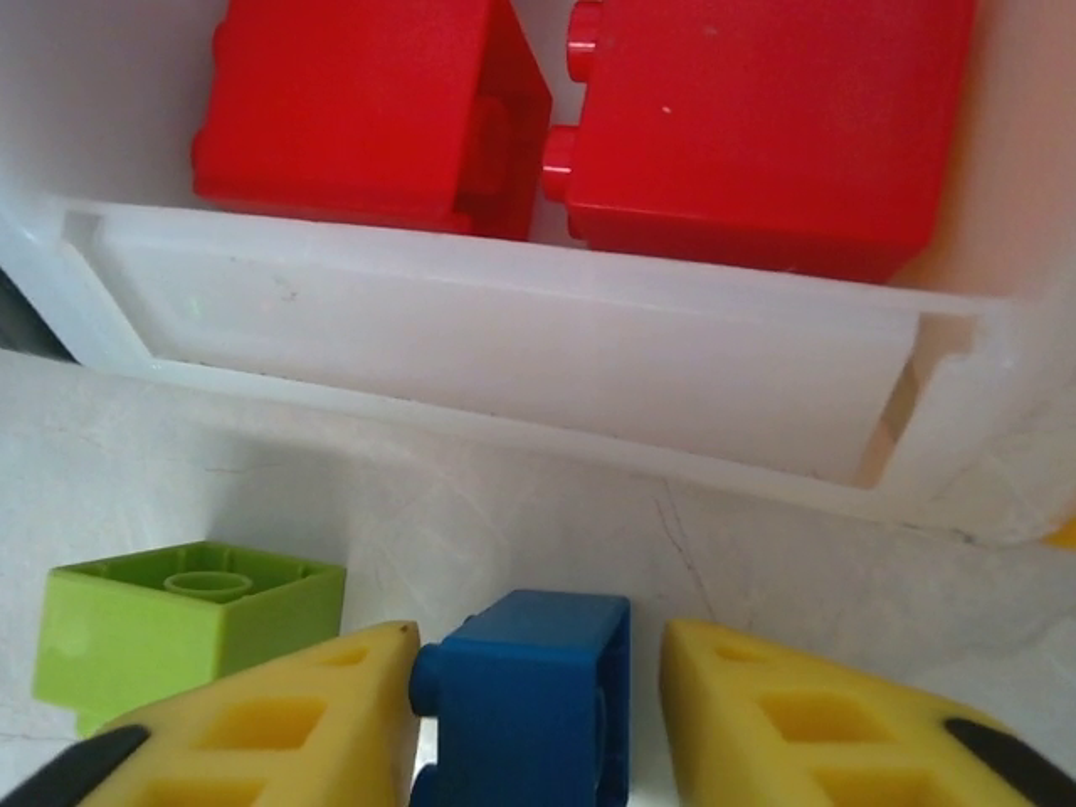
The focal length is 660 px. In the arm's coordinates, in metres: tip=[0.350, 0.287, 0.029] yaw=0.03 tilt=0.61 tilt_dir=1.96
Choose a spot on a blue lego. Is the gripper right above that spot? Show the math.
Blue lego: at (538, 706)
Where the gripper would land: (540, 654)
Gap right in the image ~ 0.004 m
Gap up in the image ~ 0.000 m
Image right, in the arm's axes = (cos(yaw), sin(yaw)) = (cos(0.03), sin(0.03)) = (1.000, 0.030)
Image up, in the arm's axes = (-sin(yaw), cos(yaw)) = (-0.030, 1.000)
Move = gap right * image right + gap up * image up = 0.004 * (1.000, 0.030) + 0.000 * (-0.030, 1.000) = (0.004, 0.000) m
New position = tip + move = (0.350, 0.287) + (0.004, 0.000) = (0.354, 0.287) m
Length of the move = sqrt(0.004**2 + 0.000**2) = 0.004 m
Lined up (within 0.02 m)? 0.004 < 0.02, so yes
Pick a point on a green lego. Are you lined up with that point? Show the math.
Green lego: at (175, 631)
Where the gripper would land: (540, 654)
Gap right in the image ~ -0.048 m
Gap up in the image ~ 0.005 m
Image right, in the arm's axes = (cos(yaw), sin(yaw)) = (cos(0.03), sin(0.03)) = (1.000, 0.030)
Image up, in the arm's axes = (-sin(yaw), cos(yaw)) = (-0.030, 1.000)
Move = gap right * image right + gap up * image up = -0.048 * (1.000, 0.030) + 0.005 * (-0.030, 1.000) = (-0.048, 0.004) m
New position = tip + move = (0.350, 0.287) + (-0.048, 0.004) = (0.302, 0.291) m
Length of the move = sqrt((-0.048)**2 + 0.004**2) = 0.048 m
Lined up (within 0.02 m)? 0.048 >= 0.02, so no
